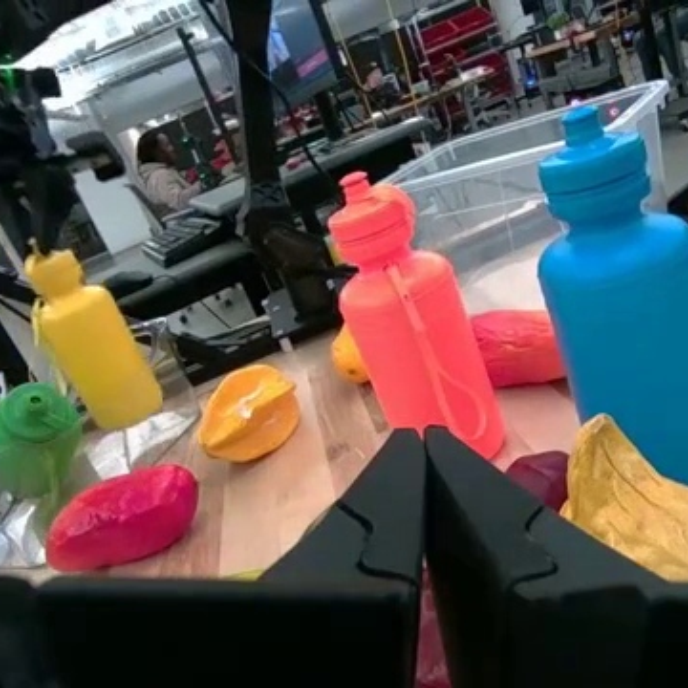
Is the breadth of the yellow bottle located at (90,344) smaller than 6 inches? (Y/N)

Y.

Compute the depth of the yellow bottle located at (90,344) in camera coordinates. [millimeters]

578 millimeters.

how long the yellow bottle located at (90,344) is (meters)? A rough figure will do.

0.18 meters.

